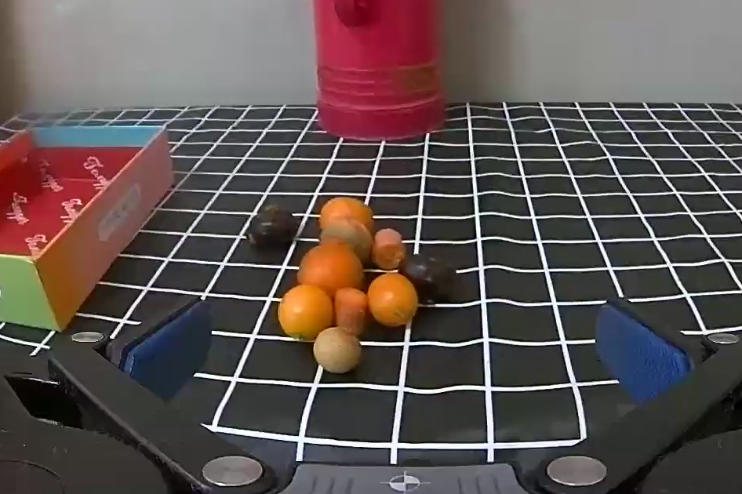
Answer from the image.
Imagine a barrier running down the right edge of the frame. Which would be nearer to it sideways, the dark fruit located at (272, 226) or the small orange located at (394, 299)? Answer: the small orange
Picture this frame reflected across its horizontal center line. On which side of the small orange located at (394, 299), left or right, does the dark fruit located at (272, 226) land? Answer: left
